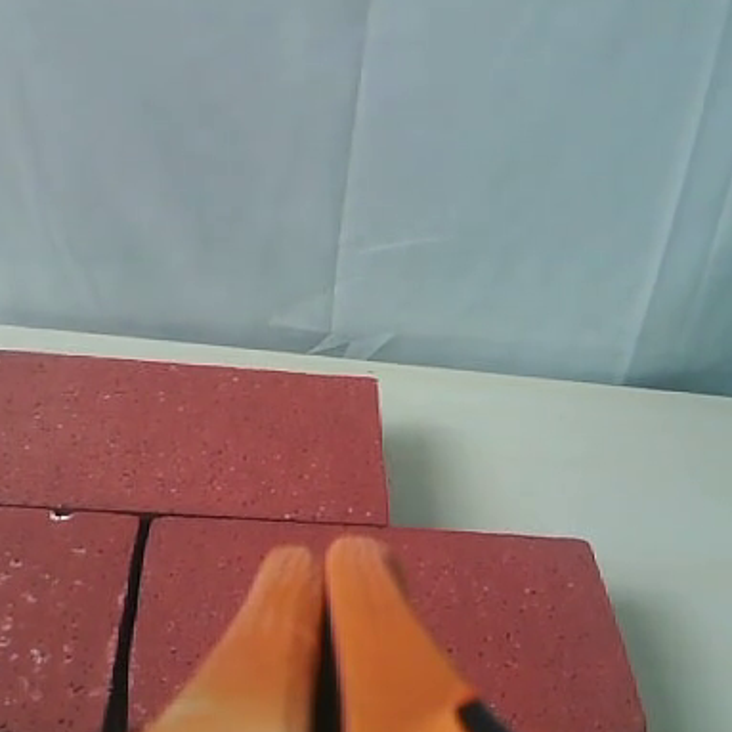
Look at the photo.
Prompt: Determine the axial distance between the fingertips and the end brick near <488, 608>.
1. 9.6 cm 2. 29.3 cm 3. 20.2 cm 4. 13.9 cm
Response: 2

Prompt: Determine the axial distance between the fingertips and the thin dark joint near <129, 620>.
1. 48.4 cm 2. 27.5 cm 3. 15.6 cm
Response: 2

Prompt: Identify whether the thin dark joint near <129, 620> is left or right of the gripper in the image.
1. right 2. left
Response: 2

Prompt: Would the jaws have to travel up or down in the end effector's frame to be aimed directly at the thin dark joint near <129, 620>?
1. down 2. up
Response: 1

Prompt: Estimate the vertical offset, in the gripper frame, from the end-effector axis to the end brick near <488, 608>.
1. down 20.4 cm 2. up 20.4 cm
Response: 1

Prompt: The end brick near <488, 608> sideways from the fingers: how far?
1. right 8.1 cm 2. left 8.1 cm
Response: 1

